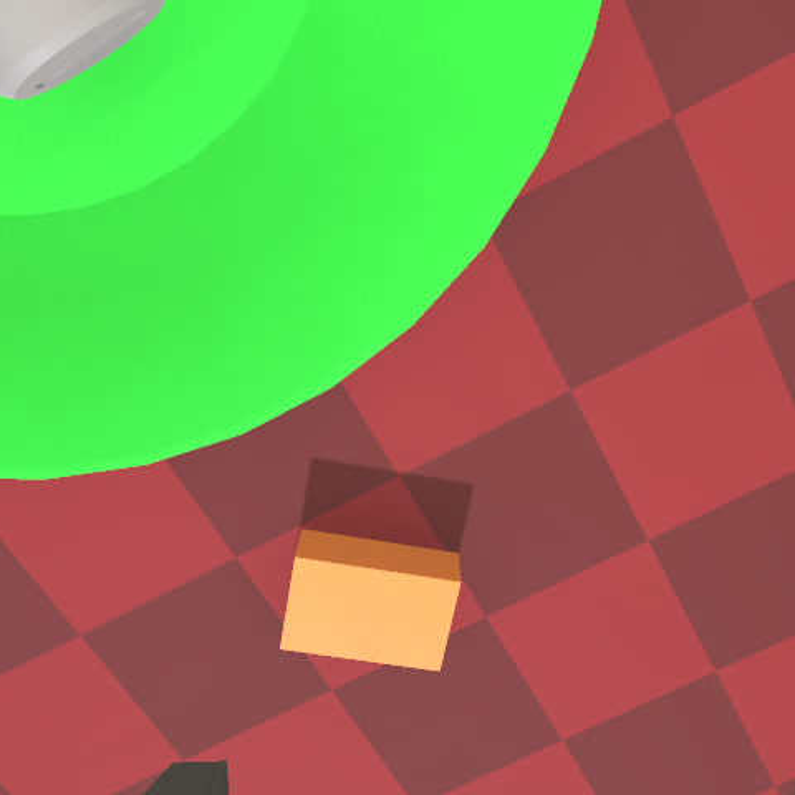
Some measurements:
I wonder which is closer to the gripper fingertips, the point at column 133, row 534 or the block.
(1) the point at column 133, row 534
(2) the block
(2) the block
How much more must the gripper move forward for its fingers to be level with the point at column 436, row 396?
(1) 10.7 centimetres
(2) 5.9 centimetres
(1) 10.7 centimetres
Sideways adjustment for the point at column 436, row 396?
1.4 centimetres to the left
